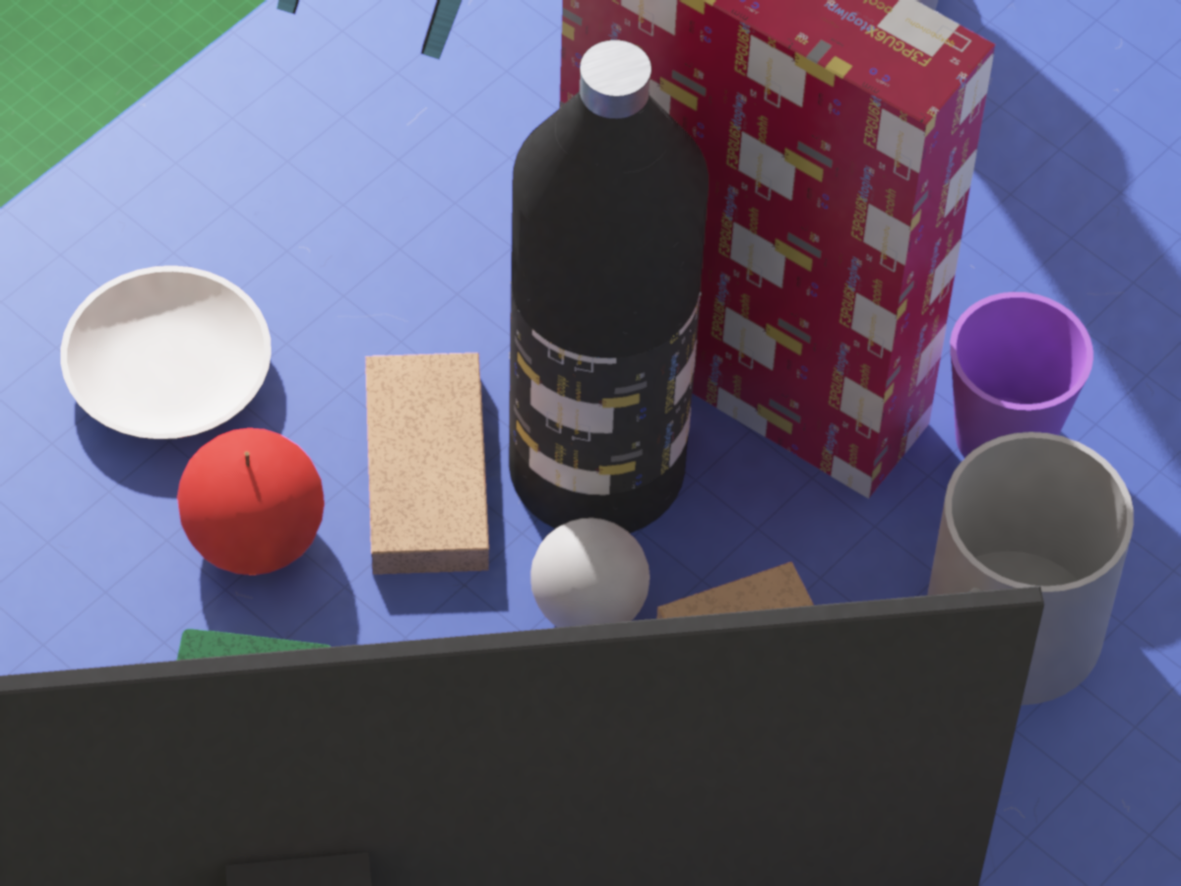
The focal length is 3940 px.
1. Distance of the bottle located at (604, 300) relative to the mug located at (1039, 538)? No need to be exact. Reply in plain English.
About 0.3 meters.
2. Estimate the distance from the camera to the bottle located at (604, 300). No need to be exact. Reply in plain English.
It's roughly 1.8 meters from the lens.
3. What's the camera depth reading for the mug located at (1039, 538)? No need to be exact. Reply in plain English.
That's 1.9 meters.
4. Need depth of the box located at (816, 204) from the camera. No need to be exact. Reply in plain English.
The box located at (816, 204) sits about 1.8 meters away.
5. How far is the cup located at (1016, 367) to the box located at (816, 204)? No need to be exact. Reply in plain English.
Roughly 0.2 meters.
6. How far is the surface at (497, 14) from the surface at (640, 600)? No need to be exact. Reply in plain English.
Approximately 0.4 meters.
